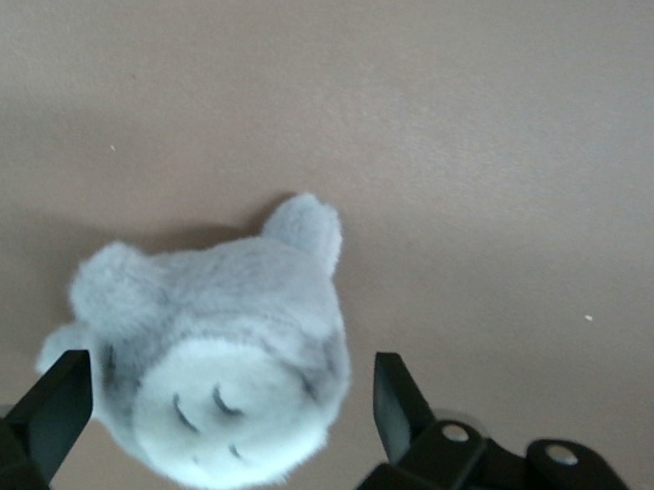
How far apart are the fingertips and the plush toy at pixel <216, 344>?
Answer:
43mm
